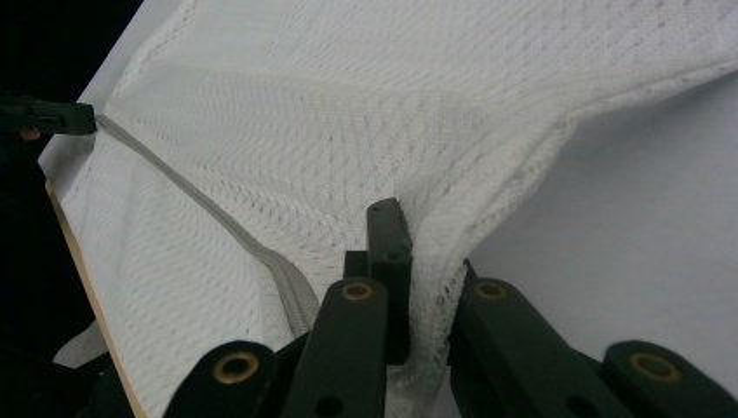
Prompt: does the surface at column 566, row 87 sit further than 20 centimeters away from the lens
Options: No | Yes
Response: No

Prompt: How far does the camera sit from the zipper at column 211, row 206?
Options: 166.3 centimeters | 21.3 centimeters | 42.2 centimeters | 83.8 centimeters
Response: 21.3 centimeters

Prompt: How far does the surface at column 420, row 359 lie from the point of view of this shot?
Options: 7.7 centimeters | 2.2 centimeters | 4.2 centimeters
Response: 7.7 centimeters

